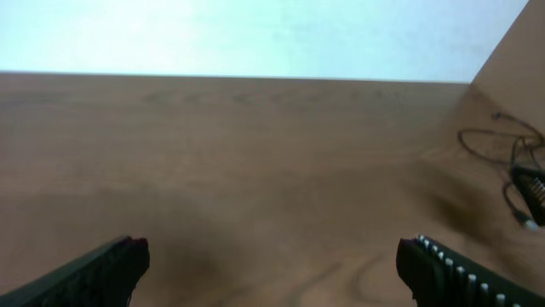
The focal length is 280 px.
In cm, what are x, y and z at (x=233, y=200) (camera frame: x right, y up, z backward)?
(-6.8, -7.7, -45.9)

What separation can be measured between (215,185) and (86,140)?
25.5cm

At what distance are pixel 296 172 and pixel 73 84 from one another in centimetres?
52.4

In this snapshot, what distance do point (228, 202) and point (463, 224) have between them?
0.437 metres

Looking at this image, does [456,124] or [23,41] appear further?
[456,124]

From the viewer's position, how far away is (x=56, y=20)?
563mm

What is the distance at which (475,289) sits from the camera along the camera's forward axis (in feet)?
0.209

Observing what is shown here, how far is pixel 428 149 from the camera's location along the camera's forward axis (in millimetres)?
669

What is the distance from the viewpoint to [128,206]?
0.417 m

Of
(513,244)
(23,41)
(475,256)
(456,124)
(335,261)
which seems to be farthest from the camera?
(456,124)

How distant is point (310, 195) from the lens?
49.9 centimetres

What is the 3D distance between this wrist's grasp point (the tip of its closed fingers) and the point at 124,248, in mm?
47

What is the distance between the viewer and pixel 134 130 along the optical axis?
536 mm

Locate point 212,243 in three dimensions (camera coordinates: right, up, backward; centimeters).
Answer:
(-9.0, -12.9, -40.0)

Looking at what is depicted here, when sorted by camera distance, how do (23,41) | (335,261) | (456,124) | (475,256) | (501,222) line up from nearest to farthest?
(335,261)
(475,256)
(501,222)
(23,41)
(456,124)

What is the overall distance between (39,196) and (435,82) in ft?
3.700

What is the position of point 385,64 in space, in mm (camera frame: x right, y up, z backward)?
(349, 282, -867)

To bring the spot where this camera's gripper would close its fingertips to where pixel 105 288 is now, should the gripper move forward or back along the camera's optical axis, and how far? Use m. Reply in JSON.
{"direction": "back", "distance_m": 0.018}

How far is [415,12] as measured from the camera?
2.515ft

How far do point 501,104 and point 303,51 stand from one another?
0.724m

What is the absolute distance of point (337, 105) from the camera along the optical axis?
73.8cm

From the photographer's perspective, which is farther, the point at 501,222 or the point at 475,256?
the point at 501,222

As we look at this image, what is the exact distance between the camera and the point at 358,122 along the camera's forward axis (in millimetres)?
699

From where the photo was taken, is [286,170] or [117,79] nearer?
[286,170]

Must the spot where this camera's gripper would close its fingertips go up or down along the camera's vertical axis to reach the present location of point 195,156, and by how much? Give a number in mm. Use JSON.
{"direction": "up", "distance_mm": 29}

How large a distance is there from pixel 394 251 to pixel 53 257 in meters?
0.488

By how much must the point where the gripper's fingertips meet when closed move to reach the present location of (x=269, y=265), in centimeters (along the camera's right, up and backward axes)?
(-0.6, -12.5, -29.7)
